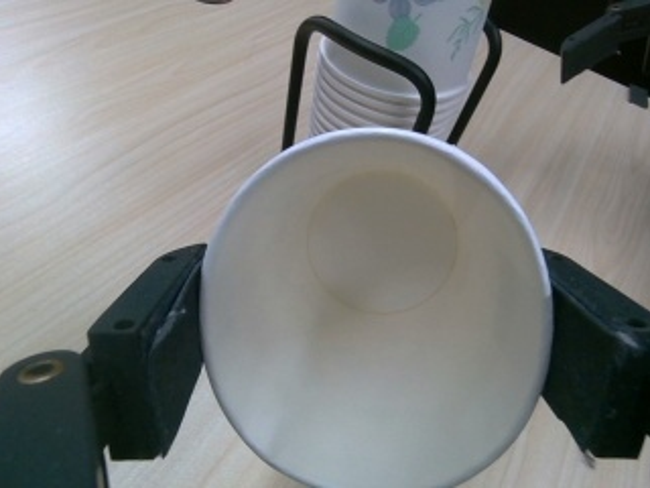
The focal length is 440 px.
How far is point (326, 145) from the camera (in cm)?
7.9
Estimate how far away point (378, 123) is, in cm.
19.5
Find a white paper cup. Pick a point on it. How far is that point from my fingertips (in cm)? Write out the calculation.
Where the fingertips would meet: pixel (352, 273), depth ≈ 11.4 cm
White paper cup: pixel (376, 289), depth ≈ 12.0 cm
Ahead = object depth - fingertip depth = 12.0 - 11.4 = 0.6 cm
Right of the fingertips ≈ 0.7 cm
Down from the fingertips ≈ 0.5 cm
Straight-line distance = sqrt(ahead^2 + right^2 + down^2) = sqrt(0.6^2 + 0.7^2 + 0.5^2) = 1.0 cm
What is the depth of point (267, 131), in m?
0.33
